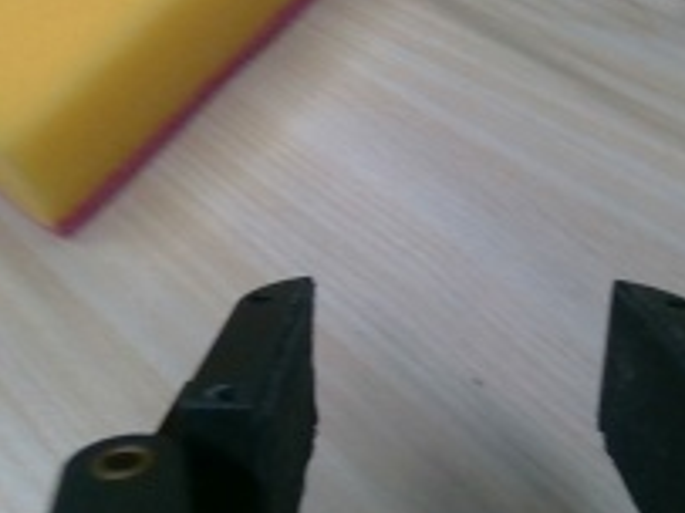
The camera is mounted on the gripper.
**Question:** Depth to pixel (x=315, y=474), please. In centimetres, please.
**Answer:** 13.0 centimetres

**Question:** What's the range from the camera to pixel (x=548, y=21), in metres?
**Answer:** 0.173 metres

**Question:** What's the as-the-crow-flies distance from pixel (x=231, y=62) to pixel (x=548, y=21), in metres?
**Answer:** 0.076 metres

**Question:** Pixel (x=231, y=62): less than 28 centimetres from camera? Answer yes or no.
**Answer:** yes

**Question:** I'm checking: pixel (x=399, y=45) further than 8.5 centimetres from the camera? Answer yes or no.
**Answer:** yes

